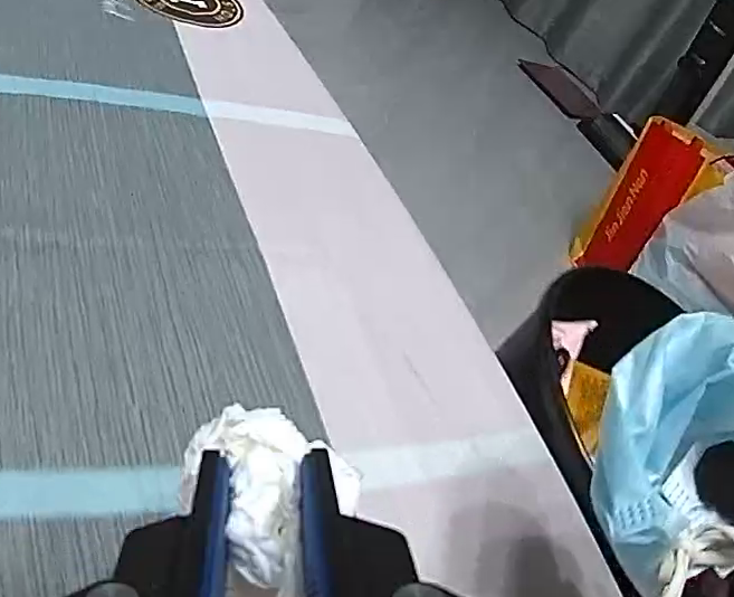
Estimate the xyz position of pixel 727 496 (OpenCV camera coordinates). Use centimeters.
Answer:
(10.3, 5.4, 16.8)

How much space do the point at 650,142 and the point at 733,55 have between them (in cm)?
75.7

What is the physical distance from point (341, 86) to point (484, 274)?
51.1 cm

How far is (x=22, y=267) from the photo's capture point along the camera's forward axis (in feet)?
0.742

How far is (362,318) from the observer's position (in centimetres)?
29.6

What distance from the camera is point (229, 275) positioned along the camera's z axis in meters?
0.274

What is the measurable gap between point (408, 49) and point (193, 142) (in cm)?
149.2

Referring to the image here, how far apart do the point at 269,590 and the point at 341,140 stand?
0.993 ft

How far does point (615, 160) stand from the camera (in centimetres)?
182.8

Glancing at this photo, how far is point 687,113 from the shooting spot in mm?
1740

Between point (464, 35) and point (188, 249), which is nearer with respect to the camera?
point (188, 249)

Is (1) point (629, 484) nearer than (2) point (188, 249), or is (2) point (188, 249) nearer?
(1) point (629, 484)

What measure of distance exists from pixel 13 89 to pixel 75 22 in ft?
0.274

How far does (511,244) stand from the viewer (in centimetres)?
127.6

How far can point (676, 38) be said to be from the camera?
1.942 meters

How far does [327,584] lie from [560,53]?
2.526 m

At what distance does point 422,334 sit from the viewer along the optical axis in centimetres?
30.7

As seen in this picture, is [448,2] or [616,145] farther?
[448,2]

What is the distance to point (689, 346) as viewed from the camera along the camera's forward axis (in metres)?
0.188

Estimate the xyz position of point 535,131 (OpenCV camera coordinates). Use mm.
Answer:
(451, -433, 1732)

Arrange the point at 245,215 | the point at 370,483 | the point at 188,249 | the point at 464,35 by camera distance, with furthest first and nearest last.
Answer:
1. the point at 464,35
2. the point at 245,215
3. the point at 188,249
4. the point at 370,483

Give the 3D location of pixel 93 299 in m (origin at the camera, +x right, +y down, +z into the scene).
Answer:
(-0.098, 0.000, 0.233)

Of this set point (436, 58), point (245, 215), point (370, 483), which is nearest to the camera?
point (370, 483)
